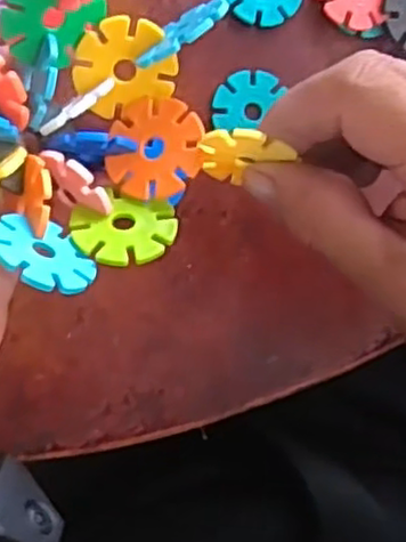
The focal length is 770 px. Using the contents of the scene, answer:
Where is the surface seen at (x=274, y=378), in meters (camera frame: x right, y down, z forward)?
(0.027, 0.041, 0.298)

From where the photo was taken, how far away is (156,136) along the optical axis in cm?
23.7

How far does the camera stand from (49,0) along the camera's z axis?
0.221m

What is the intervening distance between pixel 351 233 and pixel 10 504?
0.127 metres

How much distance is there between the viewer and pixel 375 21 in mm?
304

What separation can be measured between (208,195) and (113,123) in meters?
0.063

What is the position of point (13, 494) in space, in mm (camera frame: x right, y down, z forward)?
(-58, 68, 229)

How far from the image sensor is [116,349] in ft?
0.934

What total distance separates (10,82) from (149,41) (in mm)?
45

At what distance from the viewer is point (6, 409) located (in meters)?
0.274

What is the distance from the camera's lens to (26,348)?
0.278 metres

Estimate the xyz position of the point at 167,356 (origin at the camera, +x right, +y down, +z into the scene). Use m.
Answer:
(-0.014, 0.032, 0.289)

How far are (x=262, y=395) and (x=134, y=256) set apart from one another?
0.100m

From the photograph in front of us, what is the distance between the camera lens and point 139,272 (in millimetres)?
286

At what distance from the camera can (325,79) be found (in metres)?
0.206

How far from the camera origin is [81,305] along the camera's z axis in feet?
0.927
